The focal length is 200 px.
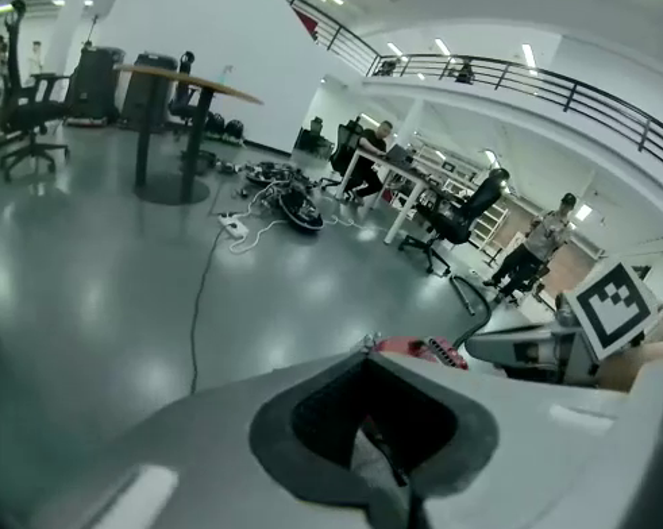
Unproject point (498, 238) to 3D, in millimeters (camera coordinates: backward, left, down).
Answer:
(-4501, -4624, -692)

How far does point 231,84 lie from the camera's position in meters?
2.18

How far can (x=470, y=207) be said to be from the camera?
141.9 cm

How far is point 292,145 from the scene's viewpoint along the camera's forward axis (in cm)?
329.5

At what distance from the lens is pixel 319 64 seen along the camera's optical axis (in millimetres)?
2487

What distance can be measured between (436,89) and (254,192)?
3317mm

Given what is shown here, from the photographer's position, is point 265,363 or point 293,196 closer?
point 265,363

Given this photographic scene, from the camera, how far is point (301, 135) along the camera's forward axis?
4531mm

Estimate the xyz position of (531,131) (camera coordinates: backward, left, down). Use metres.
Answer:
(-1.607, -2.607, -1.776)

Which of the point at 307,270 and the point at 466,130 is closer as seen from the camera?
the point at 307,270

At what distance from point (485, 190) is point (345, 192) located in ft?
5.26

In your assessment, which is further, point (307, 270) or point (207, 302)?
point (307, 270)

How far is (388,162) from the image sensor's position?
1.77 m

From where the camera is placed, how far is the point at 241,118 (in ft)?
8.48

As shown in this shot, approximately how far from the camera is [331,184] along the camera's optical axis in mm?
2569

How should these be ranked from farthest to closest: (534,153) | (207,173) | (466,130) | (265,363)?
(466,130) > (534,153) > (207,173) > (265,363)

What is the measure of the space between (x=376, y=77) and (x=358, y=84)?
0.58m

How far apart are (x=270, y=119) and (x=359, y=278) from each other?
312.5 cm

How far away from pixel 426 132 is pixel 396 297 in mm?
4669

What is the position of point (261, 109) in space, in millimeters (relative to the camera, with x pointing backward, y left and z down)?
(-2640, 1160, -2358)

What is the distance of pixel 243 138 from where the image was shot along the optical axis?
2810 mm

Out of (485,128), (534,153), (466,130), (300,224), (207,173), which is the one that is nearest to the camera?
(300,224)

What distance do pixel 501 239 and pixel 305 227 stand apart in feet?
18.88
